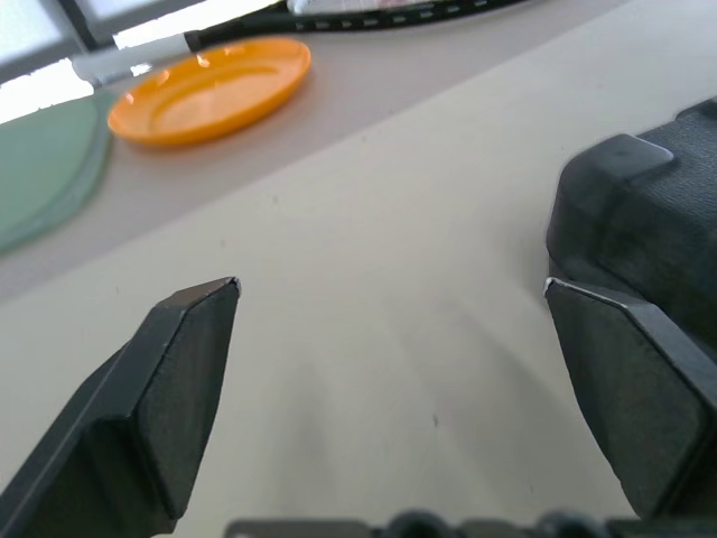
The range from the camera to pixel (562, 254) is 16.5 centimetres.
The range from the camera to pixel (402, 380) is 16.7 centimetres.
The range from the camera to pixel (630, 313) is 7.6 centimetres.
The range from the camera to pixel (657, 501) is 6.7 centimetres.
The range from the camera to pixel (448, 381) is 16.3 centimetres.
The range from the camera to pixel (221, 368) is 9.3 centimetres.
